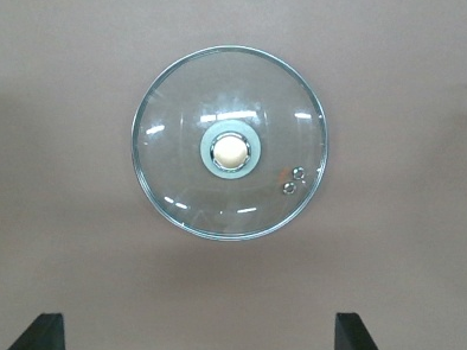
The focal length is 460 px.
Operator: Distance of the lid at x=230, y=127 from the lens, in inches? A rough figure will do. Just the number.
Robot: 21
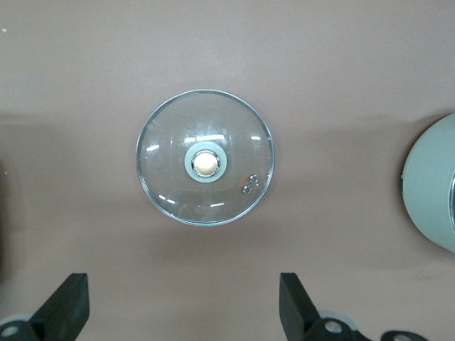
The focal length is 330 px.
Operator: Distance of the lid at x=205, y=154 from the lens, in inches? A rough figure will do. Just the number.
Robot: 20
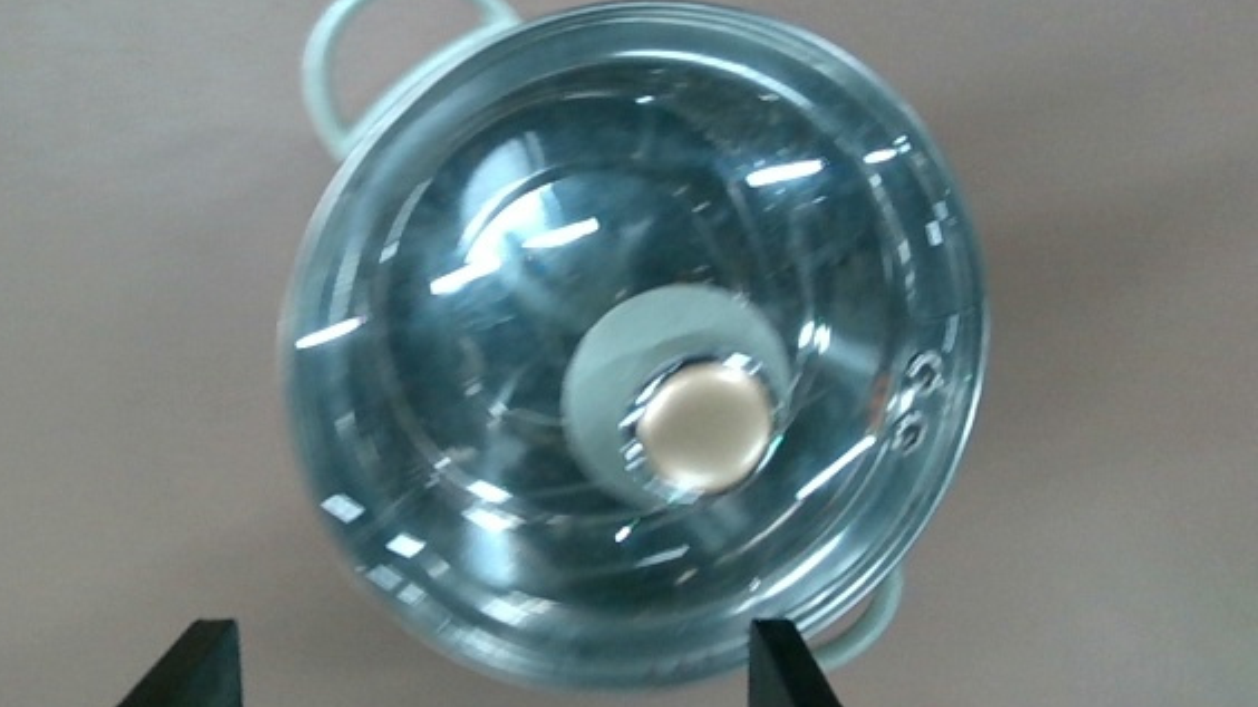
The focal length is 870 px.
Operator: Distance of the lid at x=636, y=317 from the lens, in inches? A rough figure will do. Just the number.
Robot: 10
